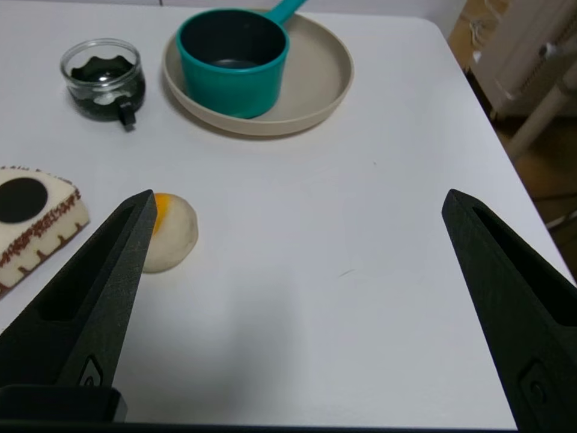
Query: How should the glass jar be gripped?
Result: Grip it gently around its sides so the glass doesn't crack or slip.
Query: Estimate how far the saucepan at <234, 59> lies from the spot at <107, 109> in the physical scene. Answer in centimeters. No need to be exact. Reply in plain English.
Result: The distance of the spot at <107, 109> from the saucepan at <234, 59> is about 16 centimeters.
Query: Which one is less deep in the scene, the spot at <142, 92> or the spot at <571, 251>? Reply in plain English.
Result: In the depth comparison of the spot at <142, 92> and the spot at <571, 251>, the closer one is the spot at <142, 92>.
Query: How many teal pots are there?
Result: One.
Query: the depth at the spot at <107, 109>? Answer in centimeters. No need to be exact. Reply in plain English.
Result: Relative to the camera, the spot at <107, 109> sits at a depth of 38 centimeters.
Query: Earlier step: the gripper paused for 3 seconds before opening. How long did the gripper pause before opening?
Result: 3 seconds.
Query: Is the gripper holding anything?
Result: No, it's empty.
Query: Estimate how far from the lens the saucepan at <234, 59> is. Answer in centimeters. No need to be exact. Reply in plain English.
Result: In this image, the depth of the saucepan at <234, 59> is roughly 46 centimeters.
